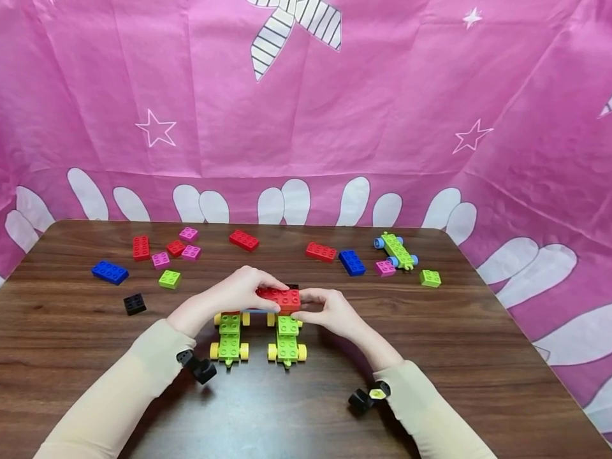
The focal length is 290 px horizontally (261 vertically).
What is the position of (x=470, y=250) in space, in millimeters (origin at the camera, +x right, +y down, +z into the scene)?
(385, 55, 770)

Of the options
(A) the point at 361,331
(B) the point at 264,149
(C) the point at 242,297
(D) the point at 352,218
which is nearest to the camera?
(C) the point at 242,297

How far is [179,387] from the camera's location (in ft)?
1.37

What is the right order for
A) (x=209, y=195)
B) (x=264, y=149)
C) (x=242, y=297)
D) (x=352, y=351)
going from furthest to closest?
(x=209, y=195), (x=264, y=149), (x=352, y=351), (x=242, y=297)

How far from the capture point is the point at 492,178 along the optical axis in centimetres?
67.4

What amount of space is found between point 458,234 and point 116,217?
2.774 feet

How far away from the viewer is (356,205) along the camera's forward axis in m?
0.74

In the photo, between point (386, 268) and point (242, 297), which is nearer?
point (242, 297)

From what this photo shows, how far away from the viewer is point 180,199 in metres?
0.64

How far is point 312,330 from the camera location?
1.747 ft

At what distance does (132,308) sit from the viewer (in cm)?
48.5

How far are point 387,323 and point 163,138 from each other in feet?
1.88

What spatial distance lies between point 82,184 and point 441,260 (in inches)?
32.93

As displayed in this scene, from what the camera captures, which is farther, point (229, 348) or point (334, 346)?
point (334, 346)

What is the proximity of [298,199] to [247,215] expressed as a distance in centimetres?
13.4

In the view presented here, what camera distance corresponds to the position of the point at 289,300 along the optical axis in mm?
468

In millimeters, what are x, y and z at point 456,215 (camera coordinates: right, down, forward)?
(360, -37, 782)

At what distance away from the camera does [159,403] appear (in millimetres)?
398

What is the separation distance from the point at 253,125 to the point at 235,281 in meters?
0.32

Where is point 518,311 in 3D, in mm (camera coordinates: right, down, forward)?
(409, 177, 648)

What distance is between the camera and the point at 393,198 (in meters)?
0.73

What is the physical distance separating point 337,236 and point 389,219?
0.461ft

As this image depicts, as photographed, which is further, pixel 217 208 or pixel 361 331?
pixel 217 208
